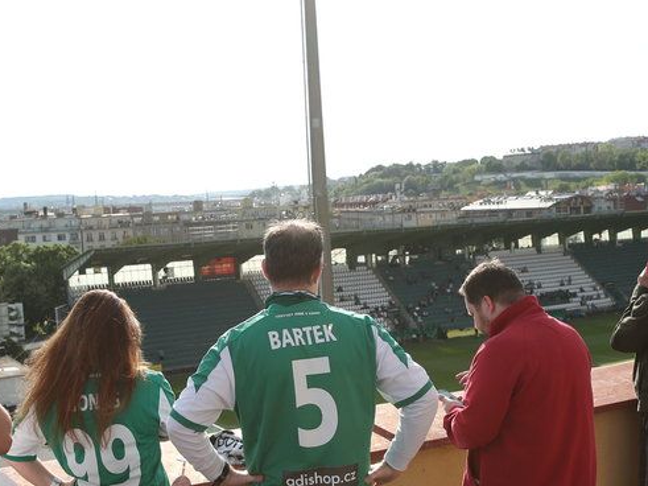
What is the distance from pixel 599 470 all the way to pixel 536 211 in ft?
206

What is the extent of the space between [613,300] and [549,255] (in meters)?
8.48

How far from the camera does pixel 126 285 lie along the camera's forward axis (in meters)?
46.8

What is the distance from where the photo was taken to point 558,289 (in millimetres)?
50365

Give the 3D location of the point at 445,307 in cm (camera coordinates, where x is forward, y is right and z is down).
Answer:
(4634, 651, 346)

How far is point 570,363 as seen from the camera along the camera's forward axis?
2.19 meters

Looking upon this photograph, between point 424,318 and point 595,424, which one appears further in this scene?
point 424,318

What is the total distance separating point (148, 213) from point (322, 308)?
6221cm

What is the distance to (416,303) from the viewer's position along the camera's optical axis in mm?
47178

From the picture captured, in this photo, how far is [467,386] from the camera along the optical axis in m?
2.26

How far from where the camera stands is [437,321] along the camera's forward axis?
146 ft

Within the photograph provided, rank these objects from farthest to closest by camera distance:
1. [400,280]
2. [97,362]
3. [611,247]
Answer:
[611,247] → [400,280] → [97,362]

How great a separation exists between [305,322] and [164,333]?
39693mm

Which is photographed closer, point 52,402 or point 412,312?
point 52,402

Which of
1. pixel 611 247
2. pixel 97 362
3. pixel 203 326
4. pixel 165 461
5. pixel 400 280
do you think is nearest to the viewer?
pixel 97 362

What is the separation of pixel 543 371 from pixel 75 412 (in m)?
1.15

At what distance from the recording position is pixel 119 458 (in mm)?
2056

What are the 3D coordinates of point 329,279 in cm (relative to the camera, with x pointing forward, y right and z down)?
(934, 6, 40)

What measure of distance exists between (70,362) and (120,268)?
4273cm

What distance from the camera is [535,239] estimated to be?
5935 centimetres

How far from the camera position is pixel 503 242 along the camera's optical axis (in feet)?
193

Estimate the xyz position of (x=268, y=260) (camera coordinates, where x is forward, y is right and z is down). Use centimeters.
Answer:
(204, -13, 4)

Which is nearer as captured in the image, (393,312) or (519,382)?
(519,382)
